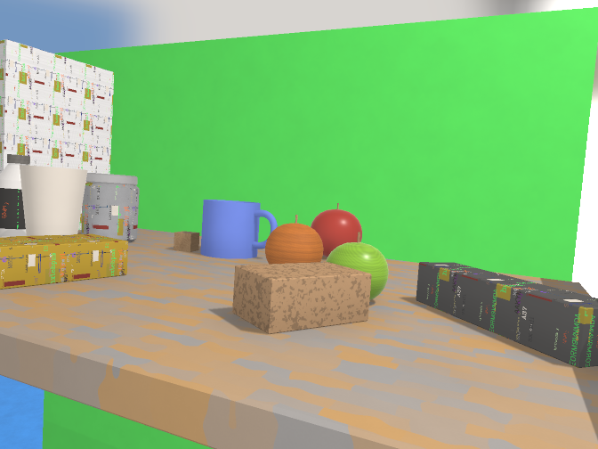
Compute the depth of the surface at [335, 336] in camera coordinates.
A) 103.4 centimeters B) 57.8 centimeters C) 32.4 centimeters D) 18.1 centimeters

C

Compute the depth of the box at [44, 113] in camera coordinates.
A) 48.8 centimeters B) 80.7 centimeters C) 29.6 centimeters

B

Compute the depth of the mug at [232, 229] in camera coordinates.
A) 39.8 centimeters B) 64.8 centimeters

B

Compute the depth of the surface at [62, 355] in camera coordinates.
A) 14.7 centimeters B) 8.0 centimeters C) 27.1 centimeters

C

